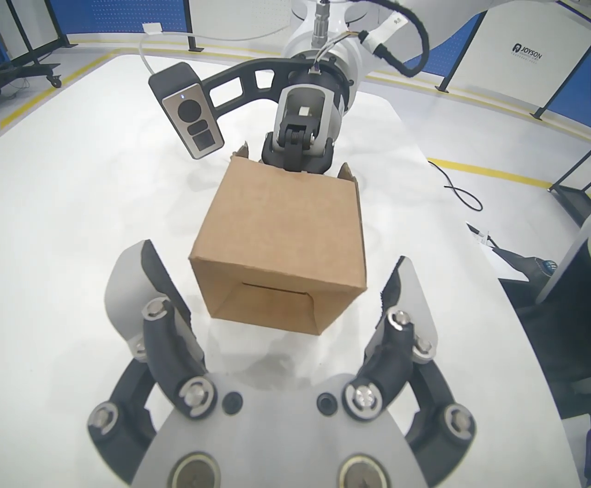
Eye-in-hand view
Q1. what is distance of the carton at (x=281, y=225) to the camera
Use cm. Roughly is fine. Use a full sentence.
A1. The carton at (x=281, y=225) appears at a camera distance of 11 cm.

Q2. what is distance of point (x=82, y=131) to the camera
Use cm. Roughly is fine. Use a full sentence.
A2. Point (x=82, y=131) appears at a camera distance of 26 cm.

Q3. what is distance of the table at (x=69, y=208) to the camera
Use cm. Roughly is fine. Use a full sentence.
A3. The table at (x=69, y=208) appears at a camera distance of 19 cm.

Q4. what is distance of point (x=130, y=416) to the camera
Use cm. Roughly is fine. Use a full sentence.
A4. Point (x=130, y=416) appears at a camera distance of 6 cm.

